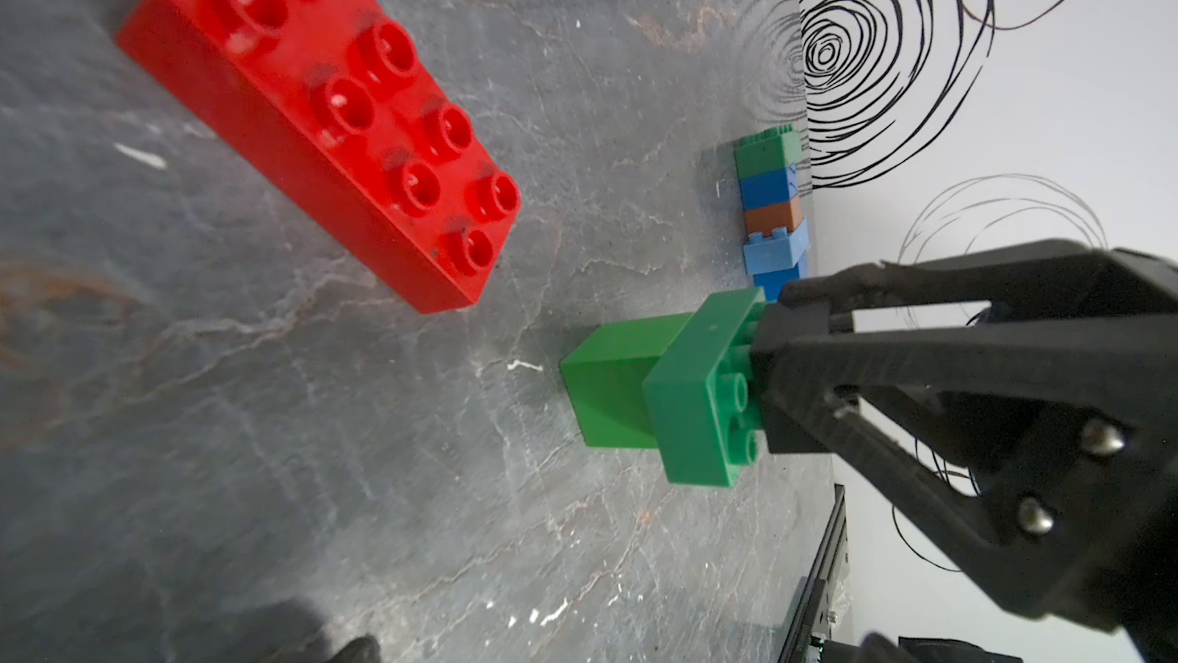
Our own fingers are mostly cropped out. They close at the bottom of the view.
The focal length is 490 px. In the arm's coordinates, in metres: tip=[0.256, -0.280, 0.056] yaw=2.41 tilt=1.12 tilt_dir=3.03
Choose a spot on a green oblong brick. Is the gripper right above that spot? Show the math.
Green oblong brick: at (699, 396)
Where the gripper would land: (440, 607)
Offset right in the image ~ 0.034 m
Offset up in the image ~ 0.048 m
Image right, in the arm's axes = (cos(yaw), sin(yaw)) = (cos(2.41), sin(2.41)) = (-0.744, 0.668)
Image up, in the arm's axes = (-sin(yaw), cos(yaw)) = (-0.668, -0.744)
Move = offset right * image right + offset up * image up = 0.034 * (-0.744, 0.668) + 0.048 * (-0.668, -0.744) = (-0.057, -0.013) m
New position = tip + move = (0.256, -0.280) + (-0.057, -0.013) = (0.199, -0.293) m
Length of the move = sqrt((-0.057)**2 + (-0.013)**2) = 0.058 m
Lined up (within 0.02 m)? 0.058 >= 0.02, so no
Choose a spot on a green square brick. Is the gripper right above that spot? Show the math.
Green square brick: at (607, 389)
Where the gripper would land: (440, 607)
Offset right in the image ~ 0.052 m
Offset up in the image ~ 0.052 m
Image right, in the arm's axes = (cos(yaw), sin(yaw)) = (cos(2.41), sin(2.41)) = (-0.744, 0.668)
Image up, in the arm's axes = (-sin(yaw), cos(yaw)) = (-0.668, -0.744)
Move = offset right * image right + offset up * image up = 0.052 * (-0.744, 0.668) + 0.052 * (-0.668, -0.744) = (-0.073, -0.004) m
New position = tip + move = (0.256, -0.280) + (-0.073, -0.004) = (0.183, -0.284) m
Length of the move = sqrt((-0.073)**2 + (-0.004)**2) = 0.073 m
Lined up (within 0.02 m)? 0.073 >= 0.02, so no
